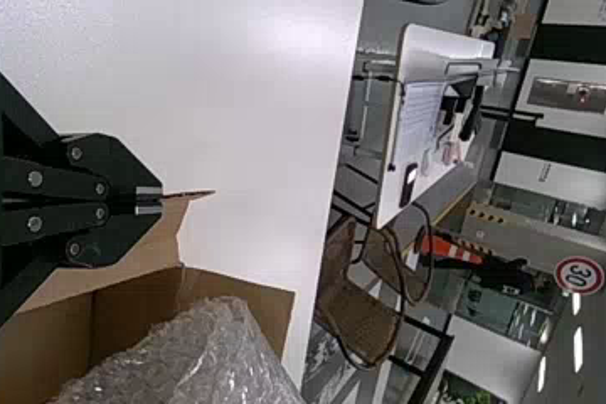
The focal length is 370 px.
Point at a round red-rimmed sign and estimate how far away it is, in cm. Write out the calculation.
Location: (579, 273)
Opposite edges: (579, 258), (579, 292)
Apparent span = 292 - 258 = 34 px
True span ≈ 39.6 cm
Distance = focal length · true span / apparent span = 370 · 39.6 / 34 = 430.9 cm
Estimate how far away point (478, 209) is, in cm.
776.6
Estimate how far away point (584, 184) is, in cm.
846.6
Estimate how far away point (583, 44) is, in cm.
795.9
